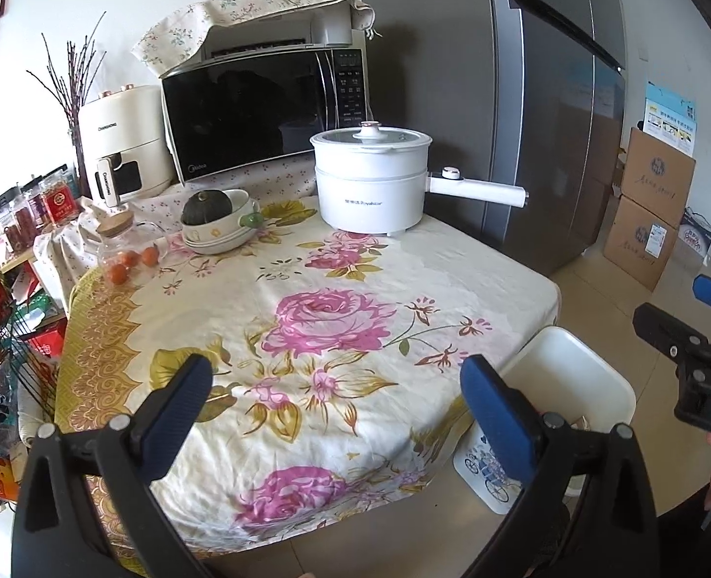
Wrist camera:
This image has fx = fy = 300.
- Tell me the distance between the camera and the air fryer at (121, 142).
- Estimated at 47.0 cm.
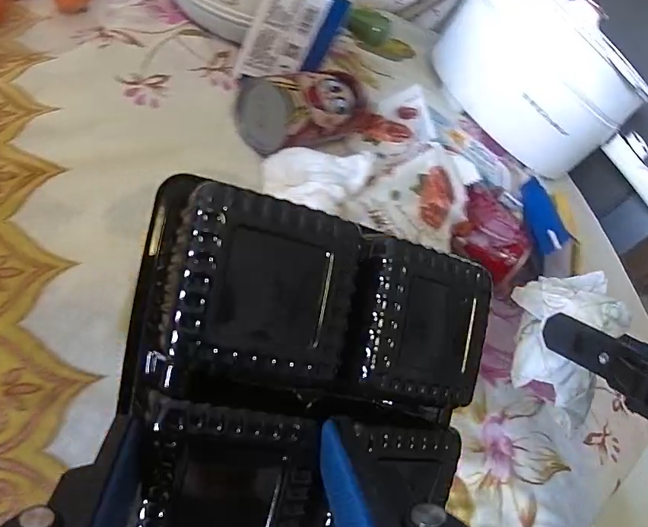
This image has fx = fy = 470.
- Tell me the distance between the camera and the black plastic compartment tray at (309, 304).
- Estimated at 11.6 cm.
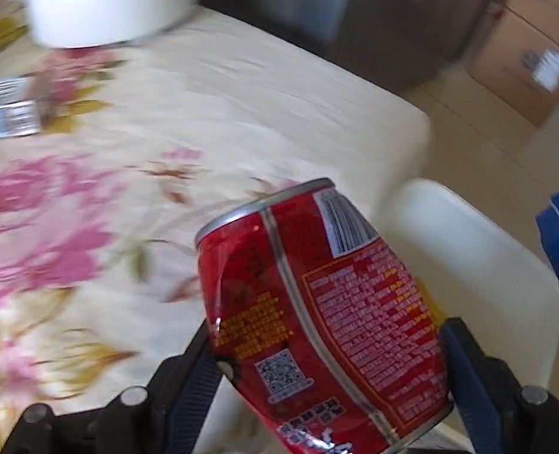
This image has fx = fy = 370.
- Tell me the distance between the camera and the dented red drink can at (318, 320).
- Estimated at 9.6 cm.
